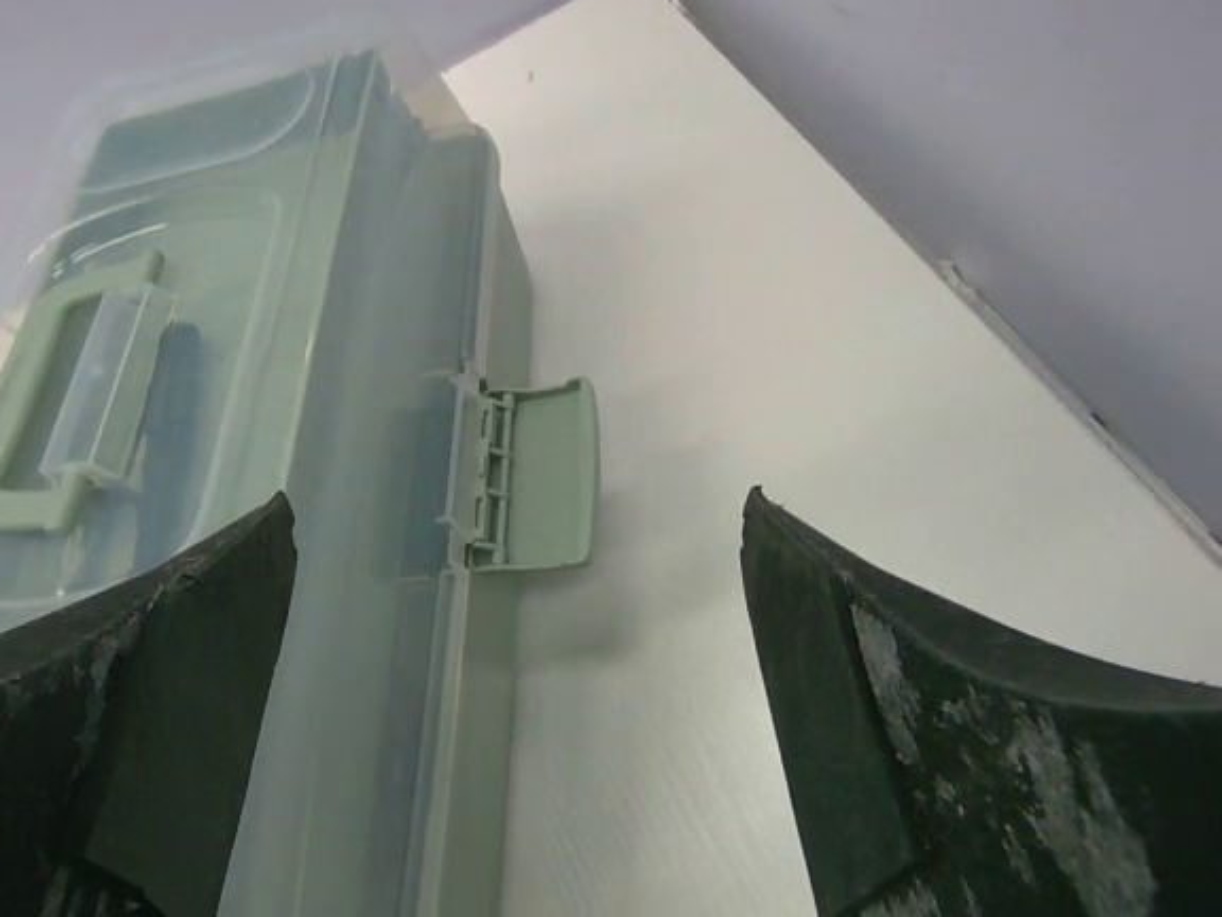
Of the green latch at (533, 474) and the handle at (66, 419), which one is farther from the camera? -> the green latch
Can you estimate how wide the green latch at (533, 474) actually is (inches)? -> approximately 2.0 in
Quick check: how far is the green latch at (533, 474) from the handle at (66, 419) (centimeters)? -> approximately 18.4 cm
